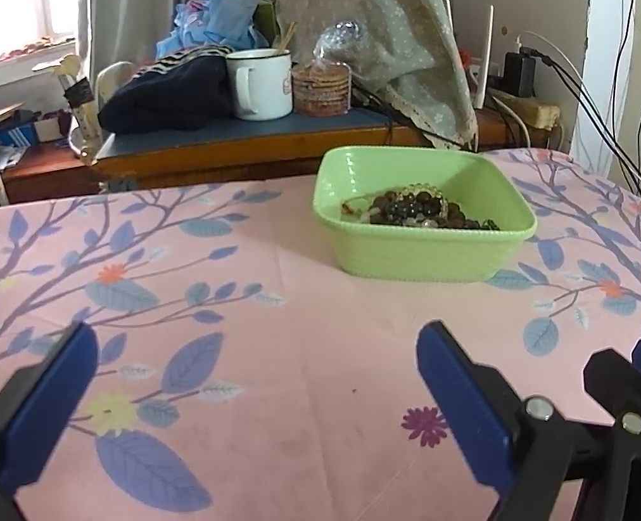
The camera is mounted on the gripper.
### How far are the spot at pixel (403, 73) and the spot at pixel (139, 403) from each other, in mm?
459 millimeters.

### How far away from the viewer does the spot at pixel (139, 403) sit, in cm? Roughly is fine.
19 centimeters.

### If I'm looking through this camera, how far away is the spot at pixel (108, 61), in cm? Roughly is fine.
124 centimeters.

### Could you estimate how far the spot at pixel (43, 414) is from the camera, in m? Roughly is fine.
0.06 meters.

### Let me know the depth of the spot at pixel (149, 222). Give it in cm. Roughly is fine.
35 centimeters.

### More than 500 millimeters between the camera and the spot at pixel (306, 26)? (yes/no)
Yes.

